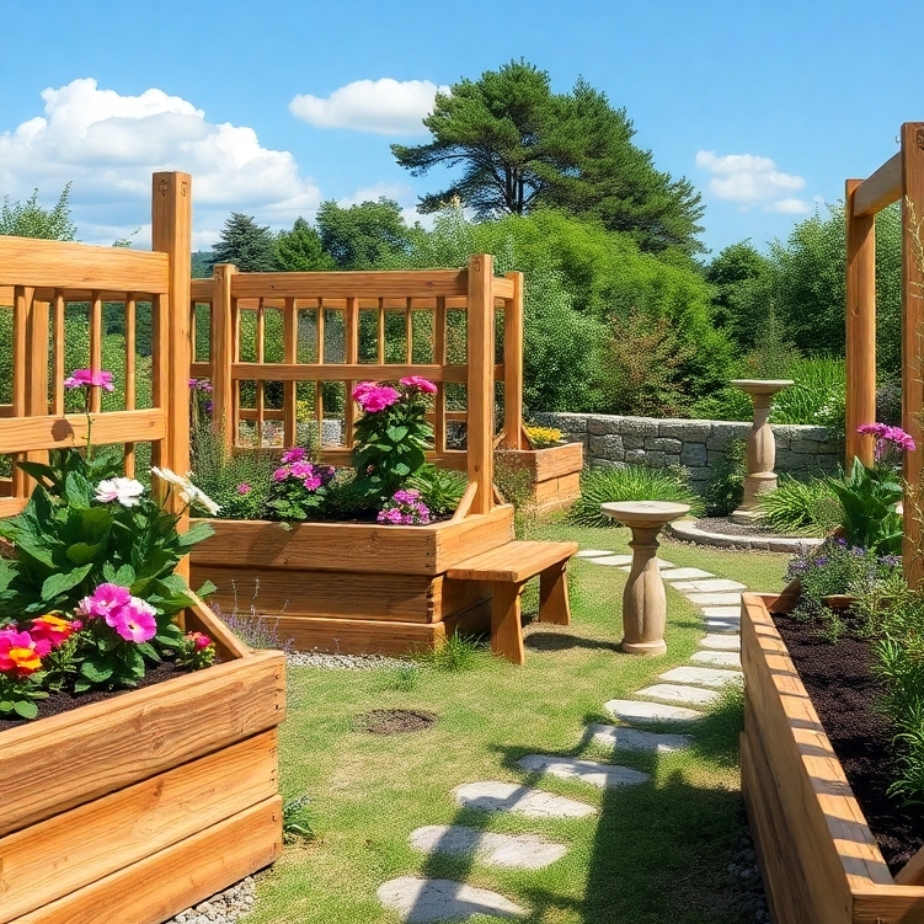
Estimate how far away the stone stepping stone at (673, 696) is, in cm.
516.2
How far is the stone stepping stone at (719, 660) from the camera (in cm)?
583.2
